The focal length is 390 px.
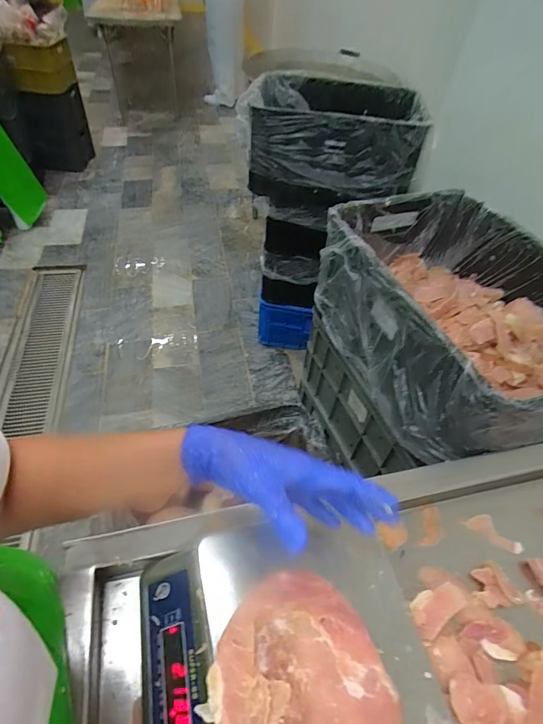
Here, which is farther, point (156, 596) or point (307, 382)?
point (307, 382)

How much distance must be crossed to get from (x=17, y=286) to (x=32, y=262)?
0.32 meters

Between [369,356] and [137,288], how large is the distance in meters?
1.62

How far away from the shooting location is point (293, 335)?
67.77 inches

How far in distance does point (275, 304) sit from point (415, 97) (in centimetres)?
83.7

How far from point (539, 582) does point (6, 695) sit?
1.869ft

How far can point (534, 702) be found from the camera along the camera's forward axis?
1.341 feet

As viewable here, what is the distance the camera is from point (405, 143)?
41.37 inches

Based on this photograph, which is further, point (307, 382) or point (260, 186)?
point (260, 186)

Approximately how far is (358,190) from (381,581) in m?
1.07

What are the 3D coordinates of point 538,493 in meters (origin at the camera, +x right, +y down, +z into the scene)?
(0.391, 0.193, 0.576)

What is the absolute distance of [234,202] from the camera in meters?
2.68

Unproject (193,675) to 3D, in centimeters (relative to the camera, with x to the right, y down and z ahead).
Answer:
(-7.1, 28.6, 35.9)

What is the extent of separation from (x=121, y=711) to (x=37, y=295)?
81.21 inches

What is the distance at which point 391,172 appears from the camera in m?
1.11

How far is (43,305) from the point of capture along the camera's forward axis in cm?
199.8

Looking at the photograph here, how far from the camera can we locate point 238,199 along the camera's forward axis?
2.66 metres

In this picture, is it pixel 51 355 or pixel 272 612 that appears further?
pixel 51 355

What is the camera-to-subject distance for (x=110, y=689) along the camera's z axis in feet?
1.31

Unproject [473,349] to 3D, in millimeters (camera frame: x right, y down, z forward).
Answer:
(352, -22, 688)

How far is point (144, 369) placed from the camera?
5.653 ft

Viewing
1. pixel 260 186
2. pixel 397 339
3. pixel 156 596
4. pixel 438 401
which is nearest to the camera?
pixel 156 596

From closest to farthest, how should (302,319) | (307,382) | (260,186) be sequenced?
(307,382) → (260,186) → (302,319)
